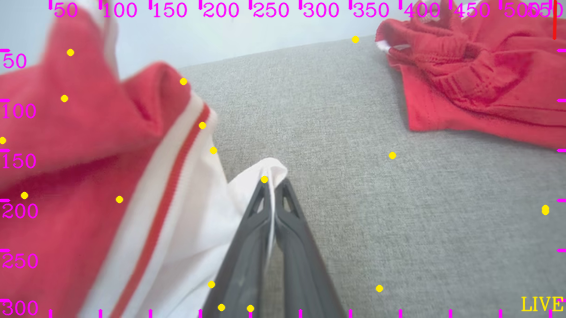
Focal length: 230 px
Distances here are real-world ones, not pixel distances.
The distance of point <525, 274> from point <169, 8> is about 52.2cm.
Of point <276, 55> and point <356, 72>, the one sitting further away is point <276, 55>.
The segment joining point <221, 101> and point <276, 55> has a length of 10.5cm.
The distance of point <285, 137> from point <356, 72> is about 10.1cm.
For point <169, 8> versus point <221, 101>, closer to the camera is point <221, 101>.
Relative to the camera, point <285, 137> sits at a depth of 16.5cm.
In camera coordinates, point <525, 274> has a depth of 9.5cm.
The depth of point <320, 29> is 40.2cm.
